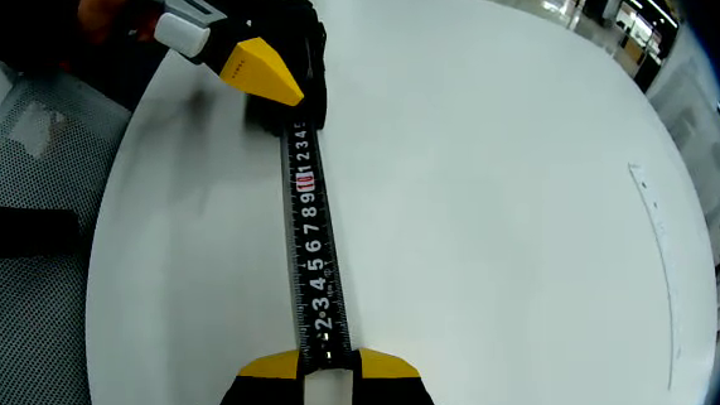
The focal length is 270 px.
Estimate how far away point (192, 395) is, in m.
0.119
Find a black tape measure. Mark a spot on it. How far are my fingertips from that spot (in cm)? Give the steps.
Where the fingertips would meet: pixel (337, 341), depth ≈ 12.5 cm
Black tape measure: pixel (324, 350), depth ≈ 10.6 cm
Ahead = object depth − fingertip depth = 10.6 − 12.5 = -1.9 cm
Right of the fingertips ≈ -0.6 cm
Down from the fingertips ≈ -0.5 cm
Distance = √(ahead² + right² + down²) = √((-1.9)² + (-0.6)² + (-0.5)²) = 2.1 cm
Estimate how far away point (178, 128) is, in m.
0.208
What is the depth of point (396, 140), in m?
0.182
